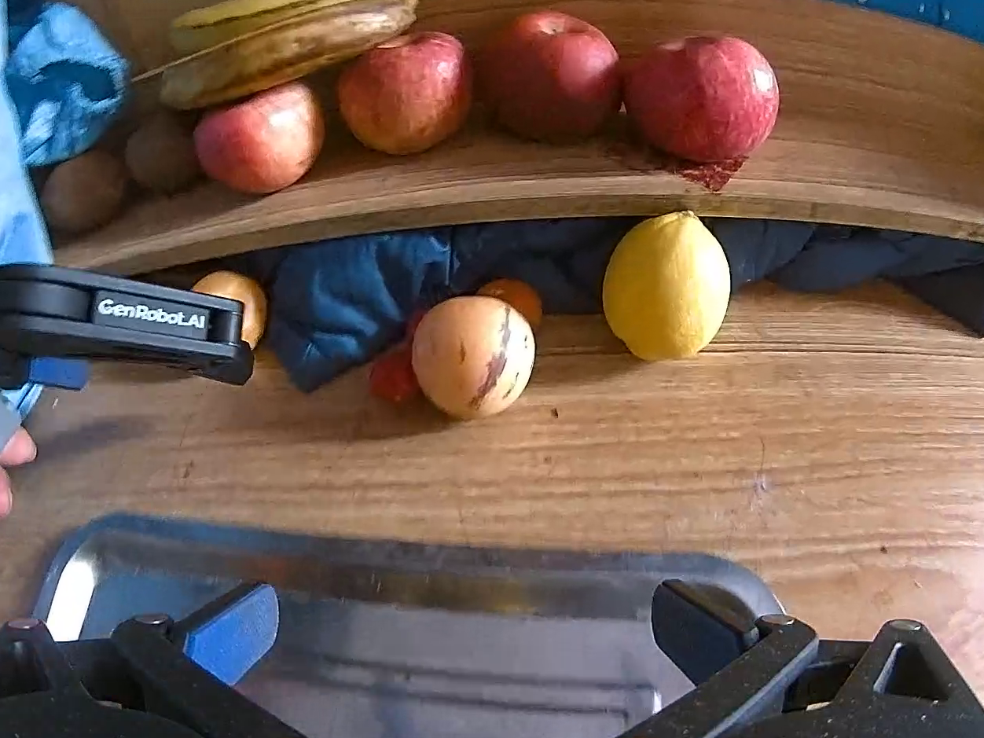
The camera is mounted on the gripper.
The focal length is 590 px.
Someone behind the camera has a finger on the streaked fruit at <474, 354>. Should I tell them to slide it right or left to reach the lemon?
right
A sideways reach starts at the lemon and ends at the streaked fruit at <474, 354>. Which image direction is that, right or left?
left
